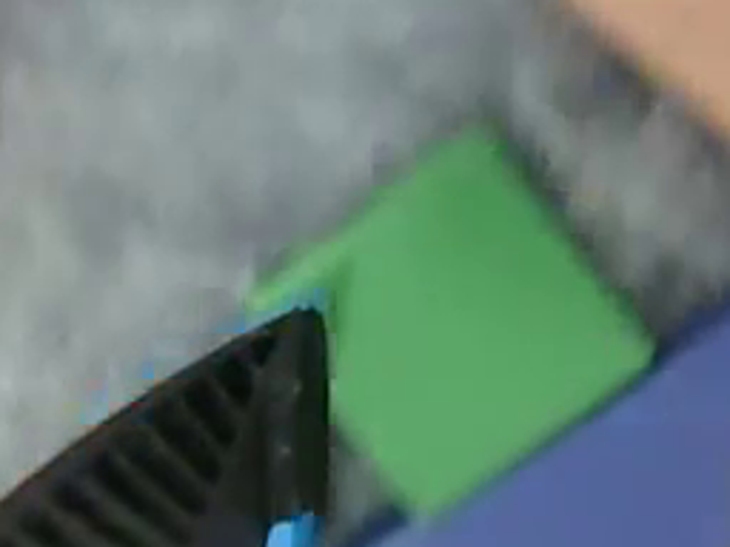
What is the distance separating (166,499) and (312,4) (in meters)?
0.072

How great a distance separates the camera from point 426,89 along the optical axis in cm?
15.6

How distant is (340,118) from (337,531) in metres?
0.055

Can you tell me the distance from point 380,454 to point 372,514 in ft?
0.050

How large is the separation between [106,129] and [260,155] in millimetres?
19

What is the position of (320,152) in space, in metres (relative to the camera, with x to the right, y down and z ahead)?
(-0.005, -0.015, 0.158)

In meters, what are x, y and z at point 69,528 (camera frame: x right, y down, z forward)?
(-0.021, 0.018, 0.096)

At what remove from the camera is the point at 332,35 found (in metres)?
0.154

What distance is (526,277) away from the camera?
0.156 meters

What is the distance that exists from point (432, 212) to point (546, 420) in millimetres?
30

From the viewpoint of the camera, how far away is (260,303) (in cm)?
15.6

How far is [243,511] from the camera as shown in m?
0.110

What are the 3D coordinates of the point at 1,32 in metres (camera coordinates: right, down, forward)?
(-0.044, -0.029, 0.153)

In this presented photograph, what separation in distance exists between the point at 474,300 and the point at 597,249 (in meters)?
0.018

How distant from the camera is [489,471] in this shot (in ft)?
0.534

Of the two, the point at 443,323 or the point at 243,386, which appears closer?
the point at 243,386

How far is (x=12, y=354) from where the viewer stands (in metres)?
0.165

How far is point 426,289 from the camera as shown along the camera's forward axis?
0.156 metres

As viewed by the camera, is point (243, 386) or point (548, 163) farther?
point (548, 163)

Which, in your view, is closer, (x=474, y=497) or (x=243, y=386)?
(x=243, y=386)

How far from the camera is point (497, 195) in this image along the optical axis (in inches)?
6.03
